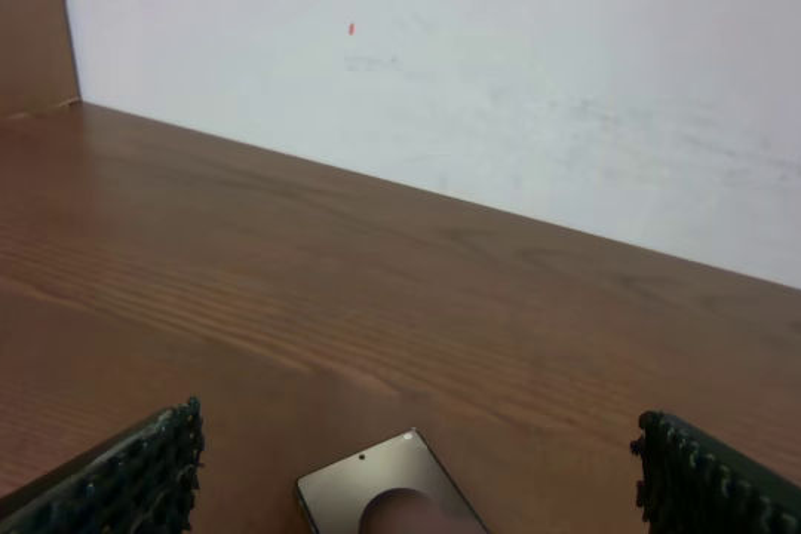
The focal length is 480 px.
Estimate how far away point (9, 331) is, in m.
0.294
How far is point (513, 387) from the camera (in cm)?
35.2
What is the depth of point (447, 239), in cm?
52.0
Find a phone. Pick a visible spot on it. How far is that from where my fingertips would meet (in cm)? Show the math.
Where the fingertips would meet: pixel (426, 438), depth: about 9.5 cm
Phone: pixel (386, 491), depth: about 25.2 cm
Forward = object depth - fingertip depth = 25.2 - 9.5 = 15.7 cm
Right of the fingertips: about -2.2 cm
Down from the fingertips: about 8.3 cm
Distance = sqrt(forward^2 + right^2 + down^2) = sqrt(15.7^2 + (-2.2)^2 + 8.3^2) = 17.9 cm
